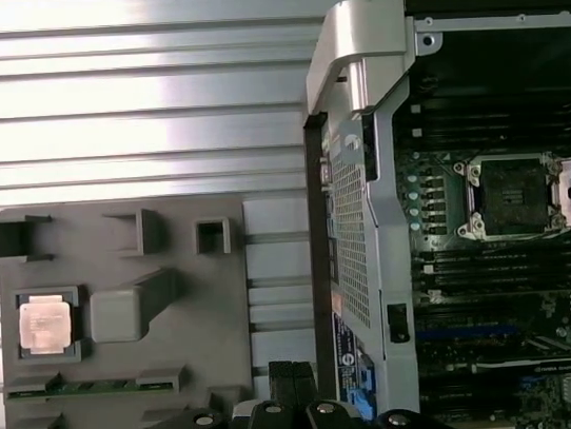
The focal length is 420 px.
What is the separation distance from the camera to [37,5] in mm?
373

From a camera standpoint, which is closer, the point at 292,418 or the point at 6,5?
the point at 292,418

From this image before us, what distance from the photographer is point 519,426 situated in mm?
368

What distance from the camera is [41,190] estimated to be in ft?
1.208

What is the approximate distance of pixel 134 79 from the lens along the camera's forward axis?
37.7 cm

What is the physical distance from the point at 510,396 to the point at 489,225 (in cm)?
15.0

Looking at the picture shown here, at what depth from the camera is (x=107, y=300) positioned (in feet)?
0.747

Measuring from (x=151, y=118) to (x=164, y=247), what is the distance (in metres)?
0.118

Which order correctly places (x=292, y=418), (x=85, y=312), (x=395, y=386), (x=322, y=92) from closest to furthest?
1. (x=292, y=418)
2. (x=395, y=386)
3. (x=322, y=92)
4. (x=85, y=312)

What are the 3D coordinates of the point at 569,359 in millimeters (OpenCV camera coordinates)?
(198, 102, 299)

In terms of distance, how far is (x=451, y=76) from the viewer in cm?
31.9

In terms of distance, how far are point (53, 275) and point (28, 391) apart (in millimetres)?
97

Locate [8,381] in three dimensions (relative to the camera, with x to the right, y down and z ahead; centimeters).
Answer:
(-24.4, 14.7, 35.3)

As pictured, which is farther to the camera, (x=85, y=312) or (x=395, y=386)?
(x=85, y=312)

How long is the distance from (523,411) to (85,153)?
450 millimetres

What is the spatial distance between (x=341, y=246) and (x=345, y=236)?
0.51 inches

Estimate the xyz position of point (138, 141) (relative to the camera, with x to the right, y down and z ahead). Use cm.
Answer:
(-13.4, -6.6, 37.5)

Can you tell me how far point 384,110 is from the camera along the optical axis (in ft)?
0.760

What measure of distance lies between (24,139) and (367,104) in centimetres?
31.8

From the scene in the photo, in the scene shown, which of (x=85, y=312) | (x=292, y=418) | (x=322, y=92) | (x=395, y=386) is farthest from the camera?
(x=85, y=312)

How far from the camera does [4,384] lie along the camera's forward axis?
0.353m

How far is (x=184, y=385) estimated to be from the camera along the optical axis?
1.195ft
